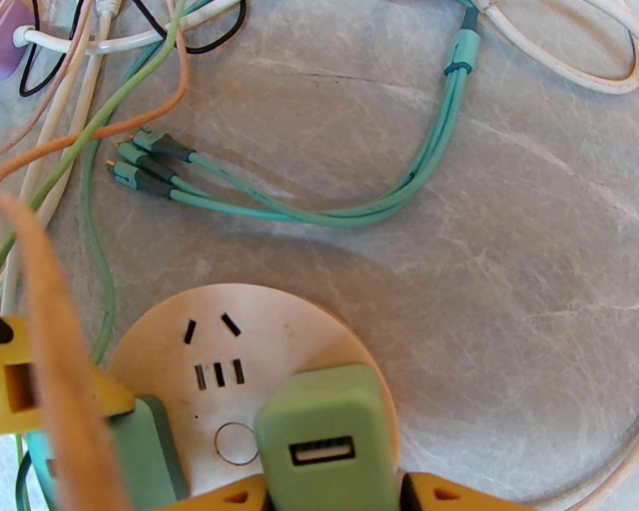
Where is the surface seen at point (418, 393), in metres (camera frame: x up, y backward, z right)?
(-0.050, -0.145, 0.036)

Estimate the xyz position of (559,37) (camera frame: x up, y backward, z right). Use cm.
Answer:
(11.0, -16.3, 11.8)

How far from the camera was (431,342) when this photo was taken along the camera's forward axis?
147 millimetres

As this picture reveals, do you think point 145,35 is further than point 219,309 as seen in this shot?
Yes

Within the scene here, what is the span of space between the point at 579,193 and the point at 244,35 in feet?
0.530

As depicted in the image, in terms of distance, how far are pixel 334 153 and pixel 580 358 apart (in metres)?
0.128

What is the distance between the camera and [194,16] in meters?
0.163

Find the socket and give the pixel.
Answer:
(275, 327)

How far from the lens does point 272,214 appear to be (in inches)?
5.88

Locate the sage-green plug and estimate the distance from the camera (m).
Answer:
[327,445], 0.075 m

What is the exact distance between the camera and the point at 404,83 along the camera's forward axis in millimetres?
162

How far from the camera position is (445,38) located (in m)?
0.165

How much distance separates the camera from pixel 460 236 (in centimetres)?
15.2

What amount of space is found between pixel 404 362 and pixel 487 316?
1.41 inches

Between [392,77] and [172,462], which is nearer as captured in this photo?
[172,462]

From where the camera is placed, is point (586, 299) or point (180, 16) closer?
point (586, 299)

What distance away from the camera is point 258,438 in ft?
0.244

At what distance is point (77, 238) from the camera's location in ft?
0.529

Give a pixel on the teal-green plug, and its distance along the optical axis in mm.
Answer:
[151,458], 96 mm

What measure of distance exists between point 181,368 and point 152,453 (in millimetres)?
30
